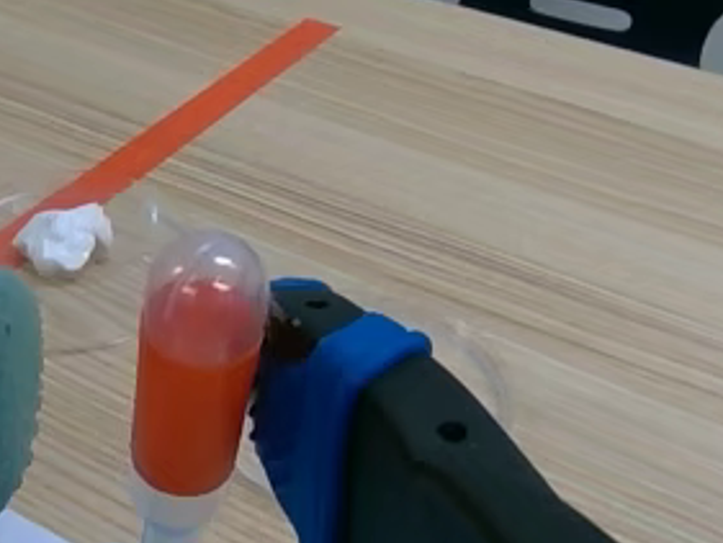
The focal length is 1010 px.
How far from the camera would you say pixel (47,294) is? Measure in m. 0.324 metres
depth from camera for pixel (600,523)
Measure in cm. 28.1 centimetres
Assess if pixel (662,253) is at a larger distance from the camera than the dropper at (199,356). Yes
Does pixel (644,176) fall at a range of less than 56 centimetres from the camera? Yes
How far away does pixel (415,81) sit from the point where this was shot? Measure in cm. 47.3 centimetres
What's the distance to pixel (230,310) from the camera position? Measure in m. 0.093 metres
